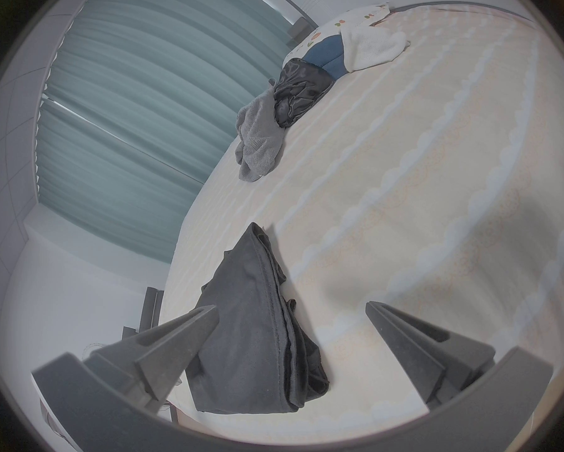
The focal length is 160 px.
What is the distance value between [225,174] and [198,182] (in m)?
1.090

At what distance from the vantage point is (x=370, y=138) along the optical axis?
167 millimetres

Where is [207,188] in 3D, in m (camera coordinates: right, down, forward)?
(-0.487, -0.246, 0.997)

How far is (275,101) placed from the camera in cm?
35.1

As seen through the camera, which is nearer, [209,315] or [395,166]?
[209,315]

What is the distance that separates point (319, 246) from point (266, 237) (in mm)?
89

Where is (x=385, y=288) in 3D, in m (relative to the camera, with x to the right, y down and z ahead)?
(0.077, 0.047, 0.104)

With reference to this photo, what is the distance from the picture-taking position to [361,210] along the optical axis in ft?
0.477

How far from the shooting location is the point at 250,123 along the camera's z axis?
0.322 metres

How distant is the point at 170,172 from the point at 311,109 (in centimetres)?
165.0

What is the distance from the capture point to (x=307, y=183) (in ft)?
0.741

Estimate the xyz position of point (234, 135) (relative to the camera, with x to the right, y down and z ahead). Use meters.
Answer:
(-0.447, -0.829, 1.359)

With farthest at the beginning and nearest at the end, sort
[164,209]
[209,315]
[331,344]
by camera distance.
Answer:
[164,209], [331,344], [209,315]

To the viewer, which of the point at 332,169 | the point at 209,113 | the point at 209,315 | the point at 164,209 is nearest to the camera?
the point at 209,315

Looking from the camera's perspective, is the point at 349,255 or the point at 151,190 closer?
the point at 349,255

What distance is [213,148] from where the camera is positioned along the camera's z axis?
4.566 feet

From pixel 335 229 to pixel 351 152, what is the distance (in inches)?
4.08

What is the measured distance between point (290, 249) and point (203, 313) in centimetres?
13.4

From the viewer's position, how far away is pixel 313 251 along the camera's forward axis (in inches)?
6.74

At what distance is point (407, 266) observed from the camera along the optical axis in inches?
3.86

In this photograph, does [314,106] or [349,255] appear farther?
[314,106]

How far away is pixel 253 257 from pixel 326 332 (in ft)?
0.432

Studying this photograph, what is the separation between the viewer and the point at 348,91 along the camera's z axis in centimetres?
24.3
